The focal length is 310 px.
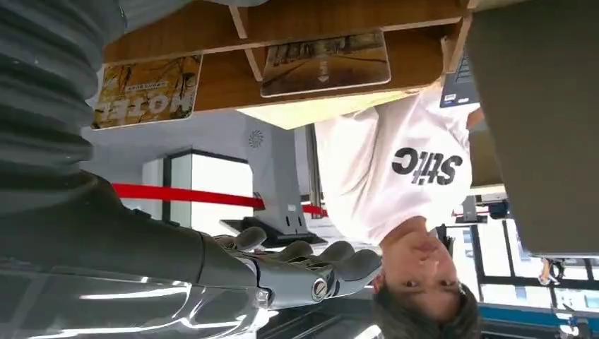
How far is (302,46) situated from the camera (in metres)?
0.146

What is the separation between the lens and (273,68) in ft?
0.465

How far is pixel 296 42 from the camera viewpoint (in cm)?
14.9

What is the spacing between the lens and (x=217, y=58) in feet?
0.661

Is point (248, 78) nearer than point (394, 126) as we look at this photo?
Yes

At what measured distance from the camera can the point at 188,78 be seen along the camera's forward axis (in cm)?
15.0

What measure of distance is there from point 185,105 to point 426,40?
13.1 cm

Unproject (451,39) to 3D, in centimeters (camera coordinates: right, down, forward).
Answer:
(7.6, -6.7, 15.2)

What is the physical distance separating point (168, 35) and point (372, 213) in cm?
60.0

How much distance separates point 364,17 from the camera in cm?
14.3

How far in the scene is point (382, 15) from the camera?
0.141 metres

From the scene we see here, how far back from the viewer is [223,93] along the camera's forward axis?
193 mm

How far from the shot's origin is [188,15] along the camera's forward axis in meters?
0.159

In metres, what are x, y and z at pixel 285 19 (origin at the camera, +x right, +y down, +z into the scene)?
(-0.007, -0.076, 0.151)

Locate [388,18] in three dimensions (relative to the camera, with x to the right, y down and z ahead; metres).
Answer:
(0.041, -0.071, 0.140)

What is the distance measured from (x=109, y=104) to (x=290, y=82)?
9.6 cm

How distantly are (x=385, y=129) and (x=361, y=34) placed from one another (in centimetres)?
51.5

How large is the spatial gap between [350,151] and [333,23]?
49.8cm
